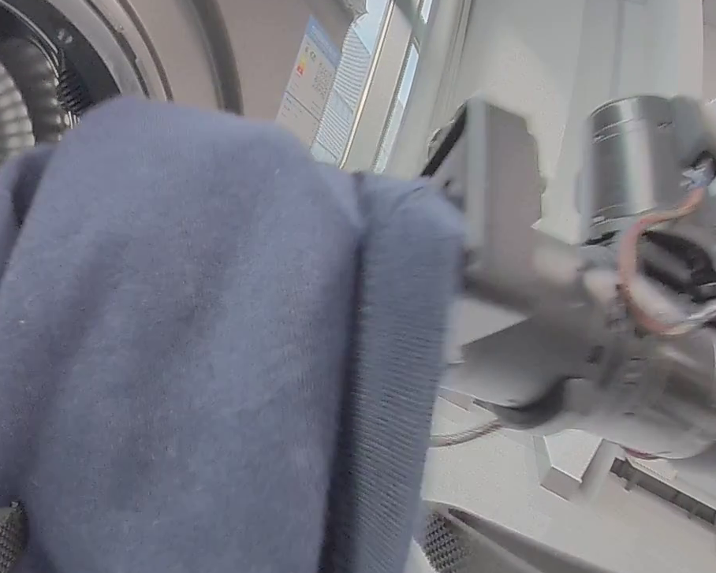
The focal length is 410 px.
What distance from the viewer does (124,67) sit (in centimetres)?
18.5

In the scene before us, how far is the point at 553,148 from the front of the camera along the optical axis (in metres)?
2.323

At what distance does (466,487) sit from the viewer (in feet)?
4.246

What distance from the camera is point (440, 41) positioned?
219.6 centimetres

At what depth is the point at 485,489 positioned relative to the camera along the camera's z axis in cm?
131.2

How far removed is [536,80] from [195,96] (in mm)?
2652

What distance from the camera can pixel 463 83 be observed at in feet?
8.028

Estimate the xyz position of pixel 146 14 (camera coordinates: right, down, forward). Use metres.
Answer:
(-0.110, -0.163, 0.190)

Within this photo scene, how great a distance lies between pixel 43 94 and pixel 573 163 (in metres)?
2.627

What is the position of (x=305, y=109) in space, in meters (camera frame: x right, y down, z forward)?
(-0.039, -0.155, 0.345)

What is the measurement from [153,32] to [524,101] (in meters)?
2.606

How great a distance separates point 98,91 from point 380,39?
85.05 inches

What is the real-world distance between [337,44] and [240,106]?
146mm

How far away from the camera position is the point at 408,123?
2.224 meters

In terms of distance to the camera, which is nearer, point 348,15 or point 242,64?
point 242,64

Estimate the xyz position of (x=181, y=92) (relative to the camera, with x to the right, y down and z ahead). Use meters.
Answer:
(-0.105, -0.128, 0.232)

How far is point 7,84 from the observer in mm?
319

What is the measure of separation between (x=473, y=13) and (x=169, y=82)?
2884mm

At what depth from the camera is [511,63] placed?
238.1 cm
